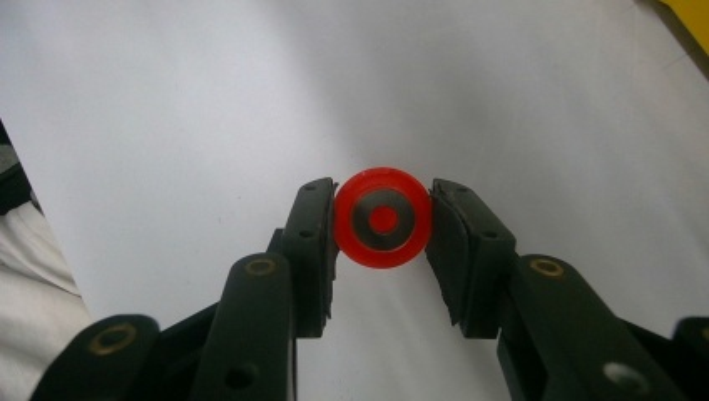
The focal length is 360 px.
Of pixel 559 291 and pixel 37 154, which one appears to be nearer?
pixel 559 291

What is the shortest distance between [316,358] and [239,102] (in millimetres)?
119

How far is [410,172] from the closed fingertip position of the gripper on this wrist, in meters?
0.053

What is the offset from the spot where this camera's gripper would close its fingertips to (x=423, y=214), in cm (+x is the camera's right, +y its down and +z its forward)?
(0.9, -0.3, -2.0)

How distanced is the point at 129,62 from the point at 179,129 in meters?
0.043

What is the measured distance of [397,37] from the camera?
0.550ft

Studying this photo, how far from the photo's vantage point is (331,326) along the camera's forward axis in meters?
0.154

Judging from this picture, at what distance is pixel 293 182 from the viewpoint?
16.2 cm

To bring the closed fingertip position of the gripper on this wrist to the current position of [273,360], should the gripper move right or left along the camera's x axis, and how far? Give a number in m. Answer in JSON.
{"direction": "left", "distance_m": 0.019}

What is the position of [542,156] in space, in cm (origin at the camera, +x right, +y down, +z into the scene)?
(8.2, -1.9, 15.7)

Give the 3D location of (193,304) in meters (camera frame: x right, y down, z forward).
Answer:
(-0.070, 0.046, 0.158)

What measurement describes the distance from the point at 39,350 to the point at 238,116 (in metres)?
0.224

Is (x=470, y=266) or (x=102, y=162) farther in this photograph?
(x=102, y=162)

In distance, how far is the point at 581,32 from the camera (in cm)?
16.3

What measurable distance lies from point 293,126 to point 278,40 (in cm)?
4.3

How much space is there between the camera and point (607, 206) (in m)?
0.153

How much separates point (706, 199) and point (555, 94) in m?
0.075

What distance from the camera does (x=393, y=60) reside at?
0.166 meters

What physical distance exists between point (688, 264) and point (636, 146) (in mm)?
53

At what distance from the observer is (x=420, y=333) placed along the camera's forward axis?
0.152m

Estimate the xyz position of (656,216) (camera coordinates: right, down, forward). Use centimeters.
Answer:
(12.7, 0.7, 15.2)

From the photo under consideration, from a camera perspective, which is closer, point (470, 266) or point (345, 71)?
point (470, 266)

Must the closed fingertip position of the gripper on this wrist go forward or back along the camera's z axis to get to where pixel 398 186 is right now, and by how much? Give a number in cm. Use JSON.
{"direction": "back", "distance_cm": 2.3}

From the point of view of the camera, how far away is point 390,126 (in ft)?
0.534

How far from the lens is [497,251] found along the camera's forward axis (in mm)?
71
